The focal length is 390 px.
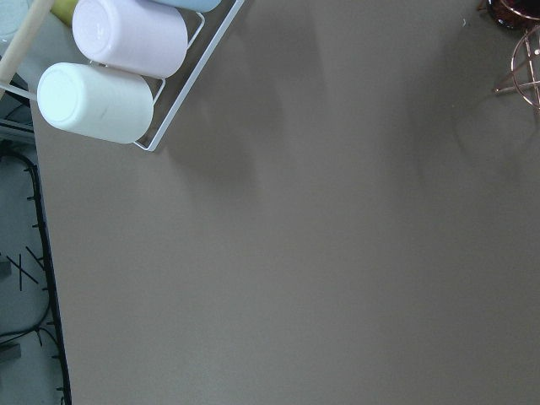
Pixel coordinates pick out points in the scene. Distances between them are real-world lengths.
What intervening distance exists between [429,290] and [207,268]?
0.26 m

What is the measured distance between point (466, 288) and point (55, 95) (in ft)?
1.46

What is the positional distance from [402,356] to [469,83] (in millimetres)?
305

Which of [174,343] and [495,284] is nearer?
[495,284]

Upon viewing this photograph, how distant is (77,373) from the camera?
51.7 cm

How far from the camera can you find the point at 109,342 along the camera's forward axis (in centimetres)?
50.8

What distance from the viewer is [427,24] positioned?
42.8cm

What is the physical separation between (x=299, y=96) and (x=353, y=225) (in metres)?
0.16

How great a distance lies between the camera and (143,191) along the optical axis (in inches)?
19.65

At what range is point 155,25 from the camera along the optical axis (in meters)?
0.36

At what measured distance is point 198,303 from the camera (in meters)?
0.48

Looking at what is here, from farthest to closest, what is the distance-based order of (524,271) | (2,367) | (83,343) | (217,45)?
(2,367)
(83,343)
(217,45)
(524,271)

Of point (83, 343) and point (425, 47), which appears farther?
point (83, 343)

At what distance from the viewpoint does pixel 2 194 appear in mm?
1370

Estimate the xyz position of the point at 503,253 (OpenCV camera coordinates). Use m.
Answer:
(0.245, 0.051, 0.413)

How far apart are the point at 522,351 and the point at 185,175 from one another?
0.42m

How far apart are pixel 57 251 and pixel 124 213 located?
11.0 cm

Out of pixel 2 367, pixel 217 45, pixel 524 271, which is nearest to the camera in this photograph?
pixel 524 271

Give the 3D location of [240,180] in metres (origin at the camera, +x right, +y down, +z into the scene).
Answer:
(-0.037, -0.030, 0.473)

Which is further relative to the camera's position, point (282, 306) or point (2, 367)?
point (2, 367)

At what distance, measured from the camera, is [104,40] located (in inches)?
13.18

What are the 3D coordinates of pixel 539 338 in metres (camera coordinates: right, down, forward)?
(0.280, 0.139, 0.405)

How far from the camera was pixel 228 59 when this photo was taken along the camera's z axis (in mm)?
476
